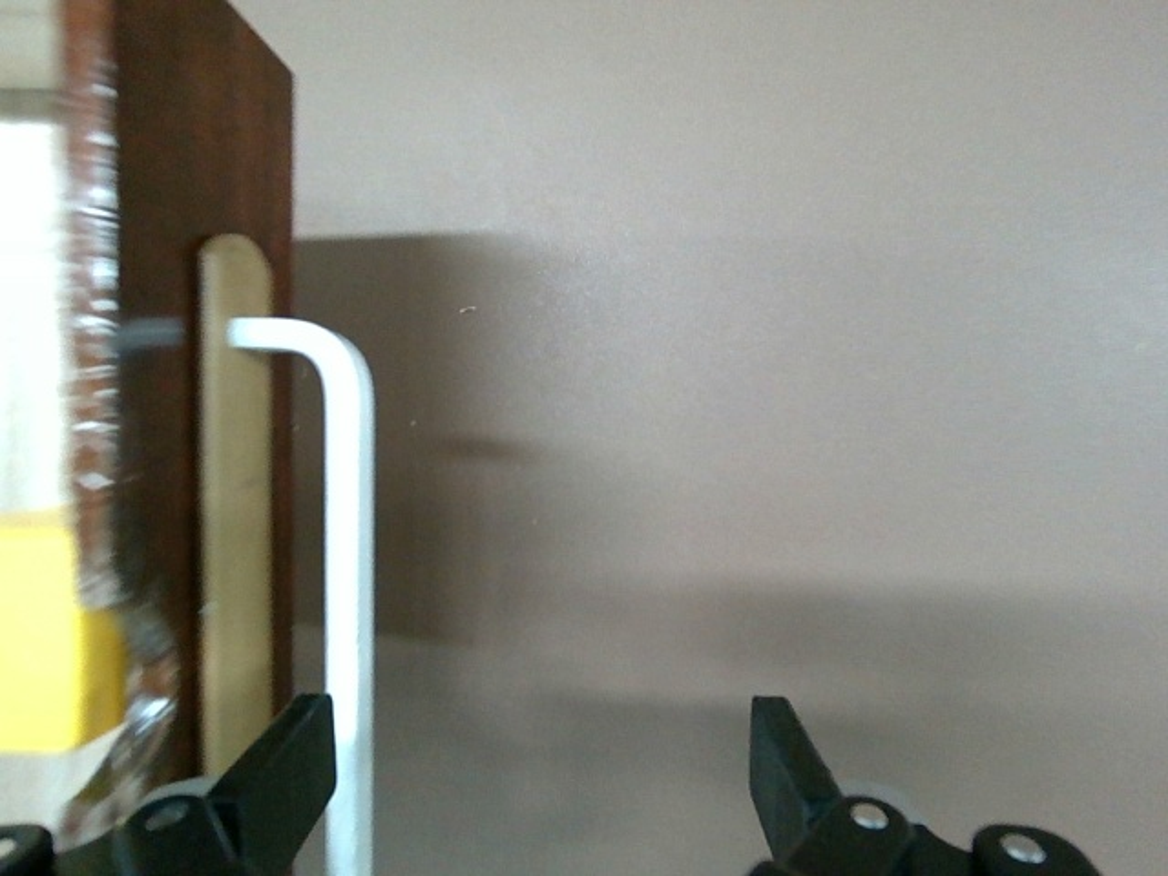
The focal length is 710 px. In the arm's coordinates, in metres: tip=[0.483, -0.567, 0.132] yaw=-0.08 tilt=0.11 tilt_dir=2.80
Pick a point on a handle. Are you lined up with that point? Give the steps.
Handle: pixel (347, 384)
Where the gripper would land: (603, 568)
Offset right in the picture ≈ -0.047 m
Offset up in the picture ≈ 0.077 m
Picture right, in the arm's axes = (cos(yaw), sin(yaw)) = (cos(-0.08), sin(-0.08)) = (0.997, -0.080)
Picture up, in the arm's axes = (-sin(yaw), cos(yaw)) = (0.080, 0.997)
Move = offset right * picture right + offset up * picture up = -0.047 * (0.997, -0.080) + 0.077 * (0.080, 0.997) = (-0.041, 0.081) m
New position = tip + move = (0.483, -0.567) + (-0.041, 0.081) = (0.442, -0.486) m
Length of the move = sqrt((-0.041)^2 + 0.081^2) = 0.091 m
Lined up (within 0.02 m)? 0.091 >= 0.02, so no
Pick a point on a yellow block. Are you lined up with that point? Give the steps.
Yellow block: pixel (62, 652)
Where the gripper would land: (603, 568)
Offset right in the picture ≈ -0.108 m
Offset up in the picture ≈ 0.018 m (measured parallel to the ground, though from here the point appears below the landing spot)
Picture right, in the arm's axes = (cos(yaw), sin(yaw)) = (cos(-0.08), sin(-0.08)) = (0.997, -0.080)
Picture up, in the arm's axes = (-sin(yaw), cos(yaw)) = (0.080, 0.997)
Move = offset right * picture right + offset up * picture up = -0.108 * (0.997, -0.080) + 0.018 * (0.080, 0.997) = (-0.106, 0.027) m
New position = tip + move = (0.483, -0.567) + (-0.106, 0.027) = (0.377, -0.540) m
Length of the move = sqrt((-0.106)^2 + 0.027^2) = 0.109 m
Lined up (within 0.02 m)? 0.109 >= 0.02, so no
